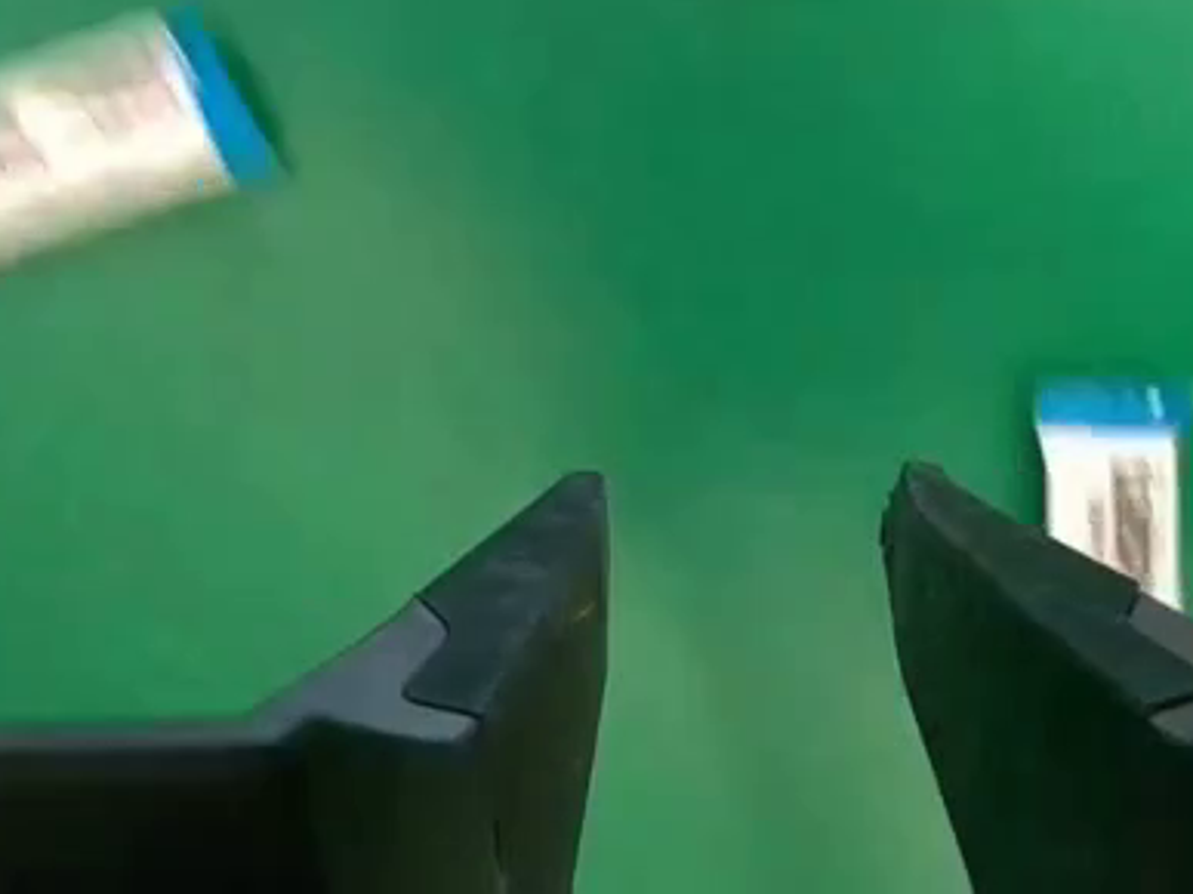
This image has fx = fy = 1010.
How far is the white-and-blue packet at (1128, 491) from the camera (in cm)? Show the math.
Actual size ~ 3.0 cm
Edges: (1041, 490), (1177, 492)
Size in the image = sqrt((1177 - 1041)**2 + (492 - 490)**2) = 136 px
Depth = focal length * actual size / size in the image = 1010 * 3.0 / 136 = 22.3 cm
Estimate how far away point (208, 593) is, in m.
0.222
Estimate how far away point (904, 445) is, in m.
0.223
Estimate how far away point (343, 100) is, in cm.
22.2
